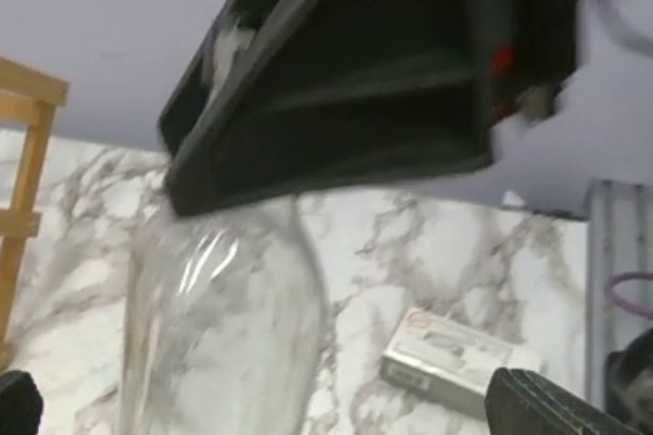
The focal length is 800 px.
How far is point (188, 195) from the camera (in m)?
0.197
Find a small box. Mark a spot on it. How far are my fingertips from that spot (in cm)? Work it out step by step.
Where the fingertips would meet: pixel (262, 389), depth ≈ 14.9 cm
Small box: pixel (441, 360), depth ≈ 59.0 cm
Forward = object depth − fingertip depth = 59.0 − 14.9 = 44.1 cm
Right of the fingertips ≈ 11.1 cm
Down from the fingertips ≈ 3.4 cm
Total distance = √(forward² + right² + down²) = √(44.1² + 11.1² + 3.4²) = 45.6 cm
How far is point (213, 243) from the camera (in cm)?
20.9
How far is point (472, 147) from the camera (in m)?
0.194
